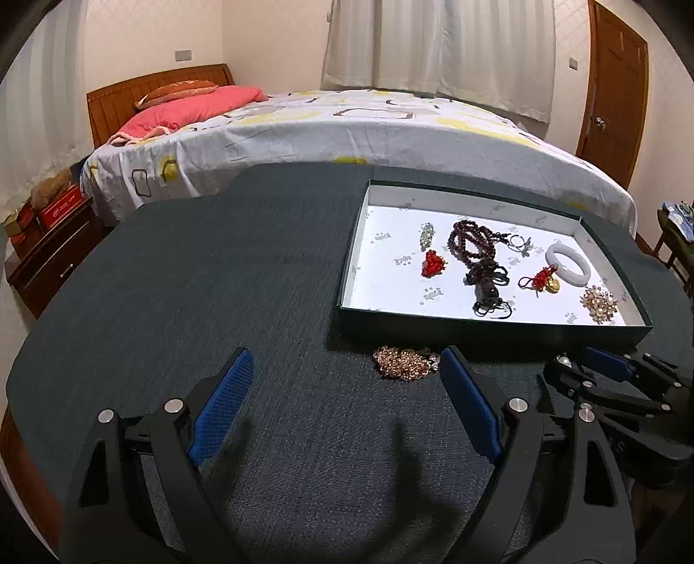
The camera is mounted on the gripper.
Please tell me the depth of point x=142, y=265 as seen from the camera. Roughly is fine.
10 in, roughly.

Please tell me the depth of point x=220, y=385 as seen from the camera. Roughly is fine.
3 in, roughly.

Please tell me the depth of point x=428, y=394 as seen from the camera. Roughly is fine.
6 in, roughly.

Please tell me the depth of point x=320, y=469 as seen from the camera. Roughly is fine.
5 in, roughly.

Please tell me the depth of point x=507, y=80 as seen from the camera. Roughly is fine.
46 in, roughly.

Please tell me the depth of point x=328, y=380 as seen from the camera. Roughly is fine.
6 in, roughly.

